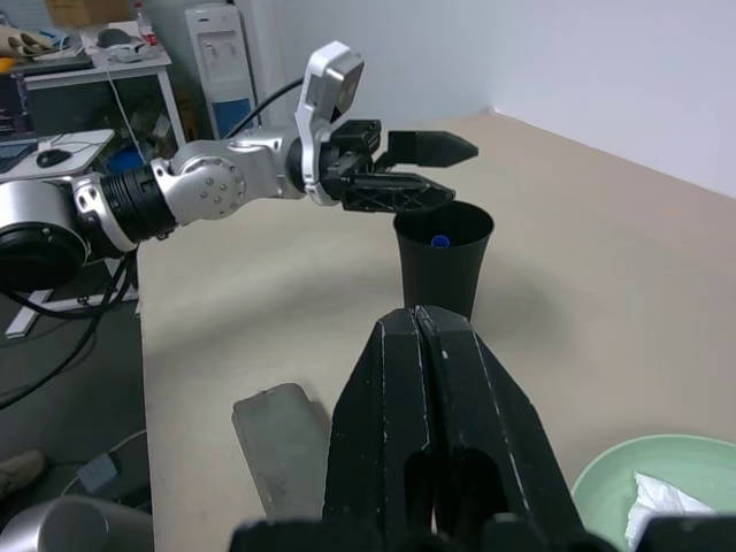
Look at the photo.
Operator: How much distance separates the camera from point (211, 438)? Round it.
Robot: 14 inches
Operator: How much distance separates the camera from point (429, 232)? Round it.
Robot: 16 inches
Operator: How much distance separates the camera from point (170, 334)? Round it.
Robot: 18 inches
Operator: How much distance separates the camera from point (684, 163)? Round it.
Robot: 26 inches
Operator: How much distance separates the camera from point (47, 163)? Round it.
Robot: 53 inches
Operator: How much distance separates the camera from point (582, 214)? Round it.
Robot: 23 inches
